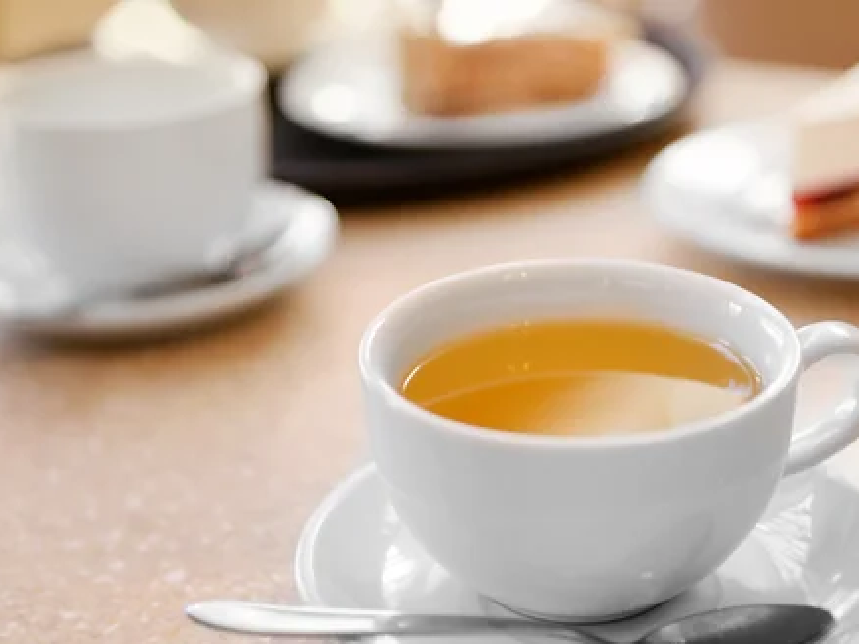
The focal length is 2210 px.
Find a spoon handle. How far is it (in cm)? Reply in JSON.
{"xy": [344, 621], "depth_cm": 50.0}
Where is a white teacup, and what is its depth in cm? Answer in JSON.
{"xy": [613, 481], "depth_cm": 47.7}
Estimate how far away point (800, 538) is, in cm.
54.1
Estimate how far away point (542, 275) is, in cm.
55.2
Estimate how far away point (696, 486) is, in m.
0.48
